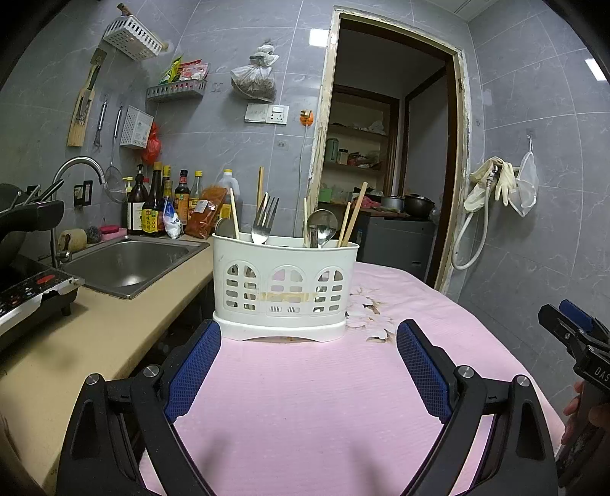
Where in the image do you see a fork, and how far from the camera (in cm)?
(264,223), 30.1 cm

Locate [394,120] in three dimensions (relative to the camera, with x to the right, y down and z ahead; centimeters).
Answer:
(85.9, -133.8, 188.8)

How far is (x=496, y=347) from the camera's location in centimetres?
27.9

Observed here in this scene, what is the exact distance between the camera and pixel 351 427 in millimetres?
161

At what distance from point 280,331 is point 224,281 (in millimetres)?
91

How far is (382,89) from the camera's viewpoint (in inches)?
70.16

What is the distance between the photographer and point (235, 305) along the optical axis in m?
0.271

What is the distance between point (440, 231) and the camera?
3.510 feet

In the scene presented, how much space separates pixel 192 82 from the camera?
0.642 metres

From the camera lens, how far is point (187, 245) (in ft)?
2.157

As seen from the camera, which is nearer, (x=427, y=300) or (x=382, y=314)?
(x=382, y=314)

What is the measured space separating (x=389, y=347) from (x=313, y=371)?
12.0cm

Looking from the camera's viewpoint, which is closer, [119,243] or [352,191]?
[119,243]

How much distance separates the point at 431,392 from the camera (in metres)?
0.067

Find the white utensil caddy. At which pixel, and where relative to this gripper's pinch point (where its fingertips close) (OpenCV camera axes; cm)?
[284, 281], offset (-2.5, -0.8, 13.5)

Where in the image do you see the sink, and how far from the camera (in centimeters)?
[126,267], 61.2 centimeters

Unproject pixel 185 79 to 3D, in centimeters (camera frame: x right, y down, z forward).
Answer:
(-48.4, -71.2, 63.9)

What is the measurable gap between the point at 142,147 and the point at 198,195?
1.068 feet

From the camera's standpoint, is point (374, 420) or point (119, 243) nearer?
point (374, 420)

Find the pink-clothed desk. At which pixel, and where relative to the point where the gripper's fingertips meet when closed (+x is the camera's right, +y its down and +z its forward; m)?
(305,401), offset (-0.001, 0.100, 0.060)

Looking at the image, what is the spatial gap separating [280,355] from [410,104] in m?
2.315
